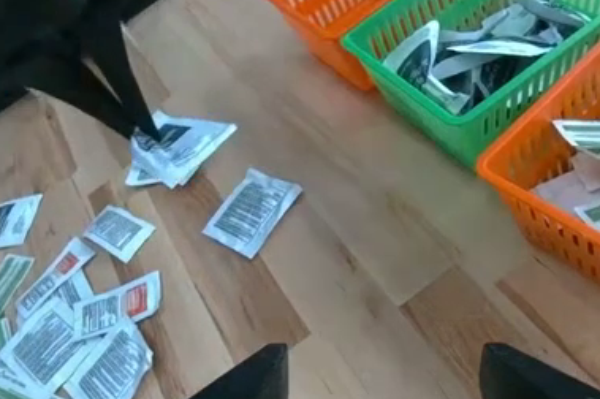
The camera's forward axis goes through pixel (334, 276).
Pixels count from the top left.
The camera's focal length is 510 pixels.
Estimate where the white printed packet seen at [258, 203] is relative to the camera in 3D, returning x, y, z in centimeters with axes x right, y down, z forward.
-5.4, -4.5, 33.1
